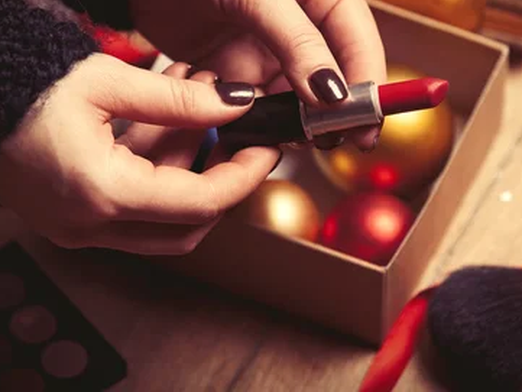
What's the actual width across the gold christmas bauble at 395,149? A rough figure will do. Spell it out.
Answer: six centimetres
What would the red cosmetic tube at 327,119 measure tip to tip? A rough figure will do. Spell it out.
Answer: nine centimetres
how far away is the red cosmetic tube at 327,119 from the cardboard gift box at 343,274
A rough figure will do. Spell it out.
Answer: seven centimetres
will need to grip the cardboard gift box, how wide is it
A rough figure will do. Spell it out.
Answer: fifteen centimetres
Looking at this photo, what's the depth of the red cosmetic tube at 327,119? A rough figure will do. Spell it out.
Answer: fifty-three centimetres
